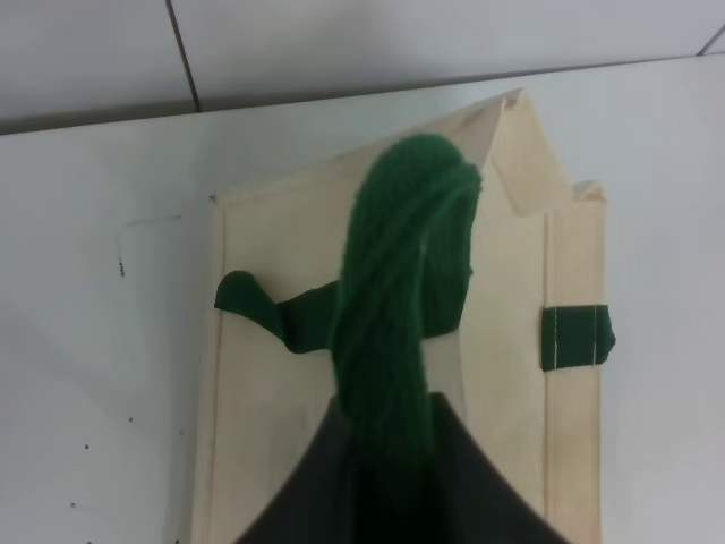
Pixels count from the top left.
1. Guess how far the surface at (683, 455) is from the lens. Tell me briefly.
Its depth is about 487 mm.
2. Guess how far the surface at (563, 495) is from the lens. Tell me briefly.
Its depth is about 458 mm.
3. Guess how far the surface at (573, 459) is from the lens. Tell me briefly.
Its depth is about 466 mm.
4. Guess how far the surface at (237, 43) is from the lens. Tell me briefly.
Its depth is about 495 mm.
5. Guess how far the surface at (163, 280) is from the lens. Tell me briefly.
Its depth is about 486 mm.
